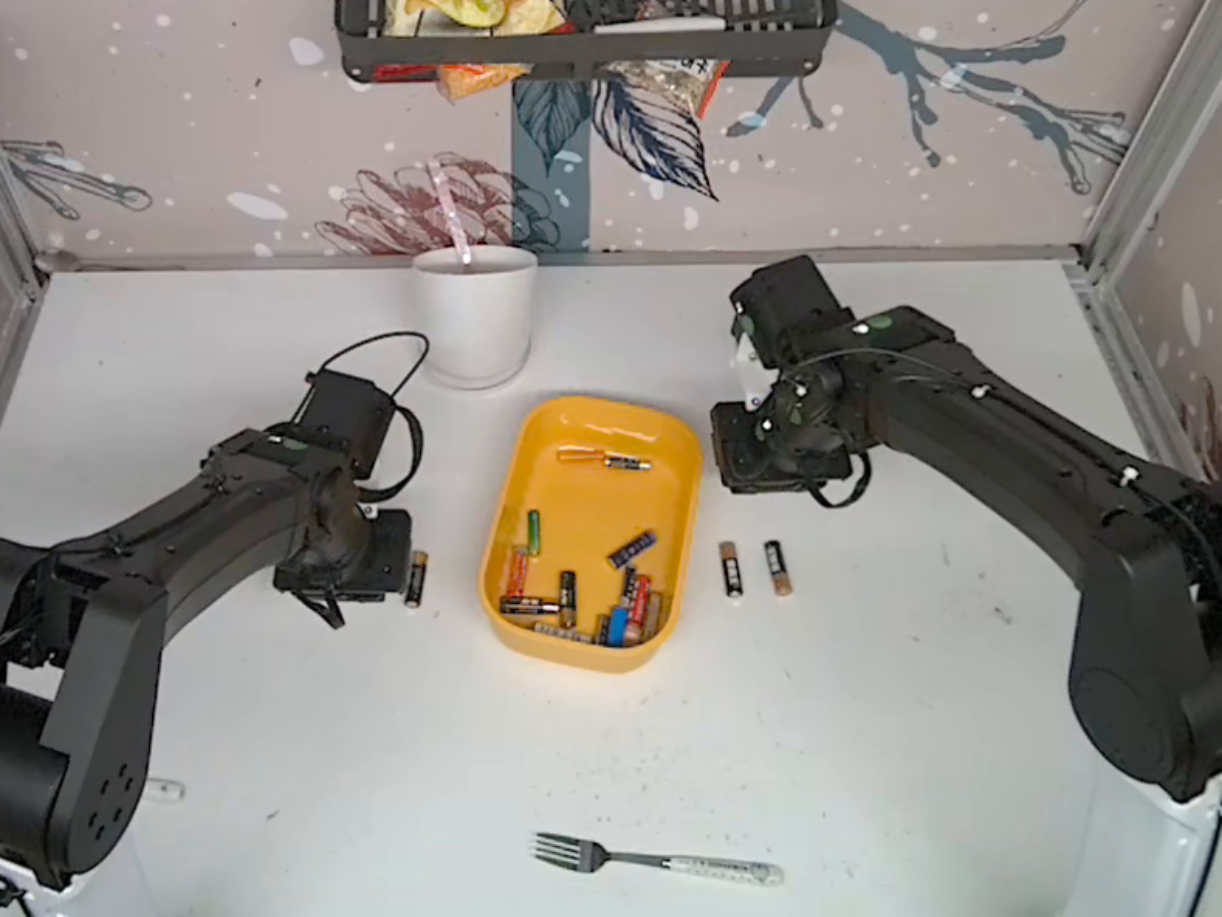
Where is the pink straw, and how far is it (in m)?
(442, 186), 1.094 m
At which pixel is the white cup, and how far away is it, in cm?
(471, 309), 104.1 cm
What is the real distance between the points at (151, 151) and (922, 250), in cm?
86.2
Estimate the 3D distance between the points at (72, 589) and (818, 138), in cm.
91.9
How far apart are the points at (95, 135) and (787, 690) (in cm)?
86.8
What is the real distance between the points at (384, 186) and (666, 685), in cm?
60.5
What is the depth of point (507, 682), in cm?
93.6
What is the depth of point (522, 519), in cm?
101.8
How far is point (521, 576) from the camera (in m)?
0.98
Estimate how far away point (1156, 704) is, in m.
0.51
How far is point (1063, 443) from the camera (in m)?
0.58
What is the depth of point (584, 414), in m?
1.02
